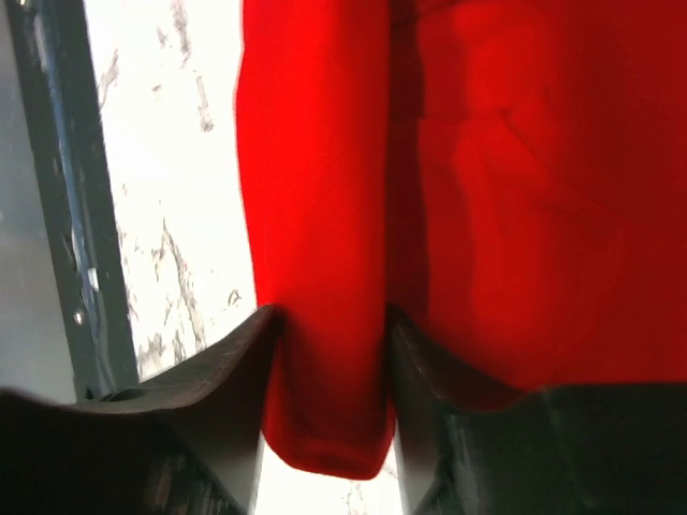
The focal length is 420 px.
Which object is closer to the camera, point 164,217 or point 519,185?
point 519,185

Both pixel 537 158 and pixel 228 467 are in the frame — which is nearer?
pixel 228 467

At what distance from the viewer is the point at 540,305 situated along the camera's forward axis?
0.387ft

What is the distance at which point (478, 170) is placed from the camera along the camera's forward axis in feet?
0.40

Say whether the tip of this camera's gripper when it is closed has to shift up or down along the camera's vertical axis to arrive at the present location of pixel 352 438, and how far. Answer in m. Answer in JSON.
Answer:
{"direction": "down", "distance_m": 0.036}

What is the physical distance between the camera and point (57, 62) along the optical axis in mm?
294

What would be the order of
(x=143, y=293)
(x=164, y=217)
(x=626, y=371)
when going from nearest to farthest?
(x=626, y=371), (x=164, y=217), (x=143, y=293)

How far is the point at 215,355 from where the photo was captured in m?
0.10

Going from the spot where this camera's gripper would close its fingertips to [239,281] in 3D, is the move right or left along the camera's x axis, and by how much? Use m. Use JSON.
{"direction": "left", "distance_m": 0.049}

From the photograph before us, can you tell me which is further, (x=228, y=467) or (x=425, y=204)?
(x=425, y=204)

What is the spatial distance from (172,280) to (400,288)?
0.17 meters

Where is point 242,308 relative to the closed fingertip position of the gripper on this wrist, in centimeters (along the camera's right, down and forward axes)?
(-4.8, 0.6, 7.1)

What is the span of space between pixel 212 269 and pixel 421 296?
5.29 inches

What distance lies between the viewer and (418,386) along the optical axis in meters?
0.09

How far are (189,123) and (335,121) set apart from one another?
132 millimetres

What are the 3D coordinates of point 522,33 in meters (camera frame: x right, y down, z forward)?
(0.046, -0.059, 0.109)

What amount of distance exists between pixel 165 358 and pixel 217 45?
0.20 meters

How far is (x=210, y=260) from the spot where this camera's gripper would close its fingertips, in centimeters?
10.6

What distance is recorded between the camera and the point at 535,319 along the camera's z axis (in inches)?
4.69

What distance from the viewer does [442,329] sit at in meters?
0.14

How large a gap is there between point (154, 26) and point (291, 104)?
15.4 cm

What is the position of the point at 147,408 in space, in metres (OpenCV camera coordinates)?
(-0.030, 0.023, 0.064)

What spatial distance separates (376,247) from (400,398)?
0.04 metres

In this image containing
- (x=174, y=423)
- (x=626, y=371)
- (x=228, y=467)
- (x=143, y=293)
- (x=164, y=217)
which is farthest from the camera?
(x=143, y=293)

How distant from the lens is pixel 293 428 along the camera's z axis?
134 mm

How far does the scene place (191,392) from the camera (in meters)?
0.08

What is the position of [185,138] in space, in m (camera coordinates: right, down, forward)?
(-0.085, -0.064, 0.221)
